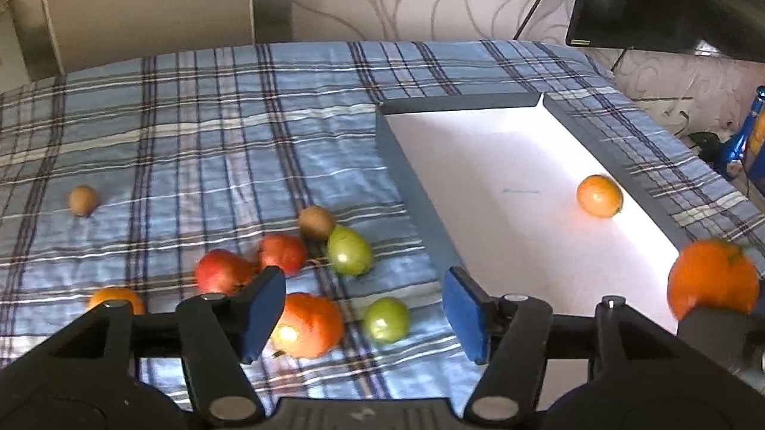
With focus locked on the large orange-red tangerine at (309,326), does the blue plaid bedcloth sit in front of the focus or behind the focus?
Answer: Behind the focus
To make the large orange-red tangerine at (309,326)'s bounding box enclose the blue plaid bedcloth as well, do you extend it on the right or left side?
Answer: Left
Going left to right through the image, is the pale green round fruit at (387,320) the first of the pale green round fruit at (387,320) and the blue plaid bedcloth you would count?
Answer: No
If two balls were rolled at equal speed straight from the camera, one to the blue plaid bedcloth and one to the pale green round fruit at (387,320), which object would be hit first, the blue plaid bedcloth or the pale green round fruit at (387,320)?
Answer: The pale green round fruit
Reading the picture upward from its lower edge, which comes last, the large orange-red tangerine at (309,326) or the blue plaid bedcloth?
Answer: The blue plaid bedcloth
